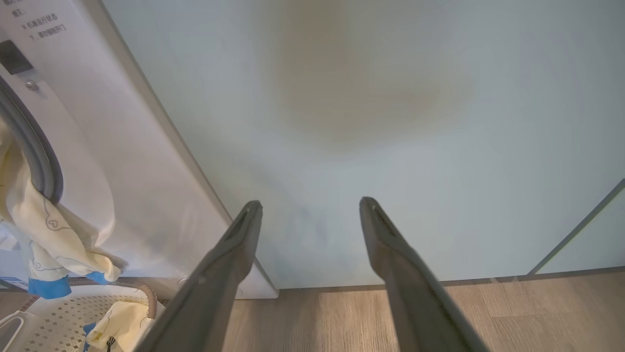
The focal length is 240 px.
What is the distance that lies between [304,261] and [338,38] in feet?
0.922

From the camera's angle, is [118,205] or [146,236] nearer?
[118,205]

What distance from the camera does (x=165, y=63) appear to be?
5.71 inches

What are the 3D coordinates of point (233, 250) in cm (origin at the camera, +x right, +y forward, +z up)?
(-2.4, 7.5, -2.3)

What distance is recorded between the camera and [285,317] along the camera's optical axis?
0.444m

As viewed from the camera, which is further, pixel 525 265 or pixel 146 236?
pixel 525 265

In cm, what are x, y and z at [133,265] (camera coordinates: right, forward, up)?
(-26.0, 34.3, -13.0)

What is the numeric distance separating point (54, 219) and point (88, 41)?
28.9 cm

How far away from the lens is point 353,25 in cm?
13.1

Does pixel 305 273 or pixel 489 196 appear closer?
pixel 489 196

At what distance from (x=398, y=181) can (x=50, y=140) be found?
0.325 metres

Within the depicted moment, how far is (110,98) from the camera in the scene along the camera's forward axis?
0.161 m

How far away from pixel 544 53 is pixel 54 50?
0.304m

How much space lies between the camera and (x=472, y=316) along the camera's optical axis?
15.81 inches

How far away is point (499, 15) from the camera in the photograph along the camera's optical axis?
12.5 centimetres

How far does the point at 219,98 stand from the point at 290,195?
0.365 feet

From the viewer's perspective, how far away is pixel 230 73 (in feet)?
0.494

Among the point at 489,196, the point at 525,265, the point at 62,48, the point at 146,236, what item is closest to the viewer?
the point at 62,48

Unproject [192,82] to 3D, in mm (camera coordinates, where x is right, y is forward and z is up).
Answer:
(-77, 154, 62)

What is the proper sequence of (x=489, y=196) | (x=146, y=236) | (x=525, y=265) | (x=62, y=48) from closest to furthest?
(x=62, y=48) → (x=489, y=196) → (x=146, y=236) → (x=525, y=265)

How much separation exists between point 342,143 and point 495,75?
0.111 m

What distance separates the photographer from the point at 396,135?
18.4 cm

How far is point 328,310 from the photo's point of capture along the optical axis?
0.443 metres
